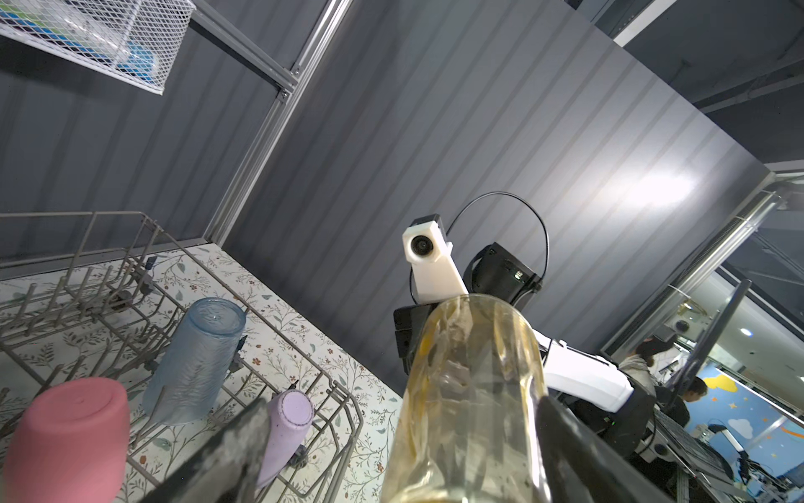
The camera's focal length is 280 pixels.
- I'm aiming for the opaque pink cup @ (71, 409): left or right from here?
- Left.
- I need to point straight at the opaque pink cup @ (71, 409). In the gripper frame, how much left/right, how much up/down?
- 27.6 centimetres to the left, 12.9 centimetres down.
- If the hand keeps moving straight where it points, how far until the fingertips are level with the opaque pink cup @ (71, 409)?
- About 9.8 centimetres.
